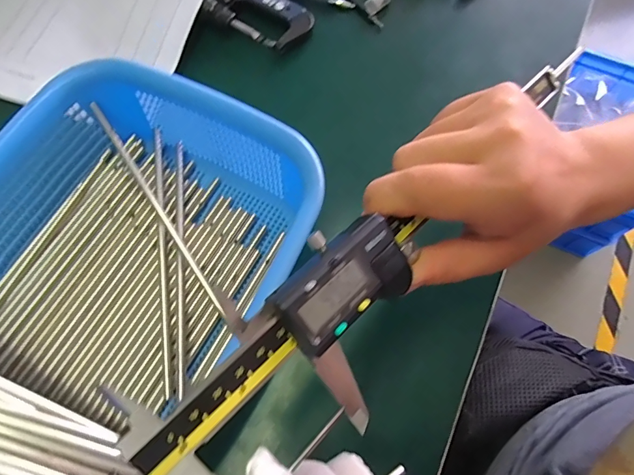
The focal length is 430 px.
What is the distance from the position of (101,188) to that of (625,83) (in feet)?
3.323

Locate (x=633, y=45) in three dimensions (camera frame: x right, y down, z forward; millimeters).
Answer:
(1058, -640, 1449)

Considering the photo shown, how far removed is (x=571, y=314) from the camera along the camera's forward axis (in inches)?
39.28

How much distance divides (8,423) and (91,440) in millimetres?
46

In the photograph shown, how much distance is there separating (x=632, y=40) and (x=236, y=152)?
166.6 cm

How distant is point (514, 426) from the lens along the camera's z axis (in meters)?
0.359

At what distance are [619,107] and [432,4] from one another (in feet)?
2.198

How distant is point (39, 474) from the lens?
0.782 feet

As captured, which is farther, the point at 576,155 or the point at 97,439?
the point at 97,439

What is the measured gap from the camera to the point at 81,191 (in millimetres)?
331

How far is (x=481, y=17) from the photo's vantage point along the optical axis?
0.413 m

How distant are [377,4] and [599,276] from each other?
0.919 meters

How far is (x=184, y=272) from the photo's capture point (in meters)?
0.302

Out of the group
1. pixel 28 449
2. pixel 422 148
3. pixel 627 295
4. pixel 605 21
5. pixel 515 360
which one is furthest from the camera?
pixel 605 21

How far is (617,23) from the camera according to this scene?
141.4 cm

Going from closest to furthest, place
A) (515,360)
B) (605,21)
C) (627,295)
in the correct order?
(515,360) → (627,295) → (605,21)

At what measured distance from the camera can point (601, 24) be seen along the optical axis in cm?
142.4

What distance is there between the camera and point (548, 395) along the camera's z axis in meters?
0.364

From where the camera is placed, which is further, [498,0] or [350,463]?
[498,0]

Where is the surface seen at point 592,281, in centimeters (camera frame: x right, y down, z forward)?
(65.7, 10.7, 100.7)

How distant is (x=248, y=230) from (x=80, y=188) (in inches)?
5.21

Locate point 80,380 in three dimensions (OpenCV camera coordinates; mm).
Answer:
(-157, 96, 282)

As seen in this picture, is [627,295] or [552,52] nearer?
[552,52]
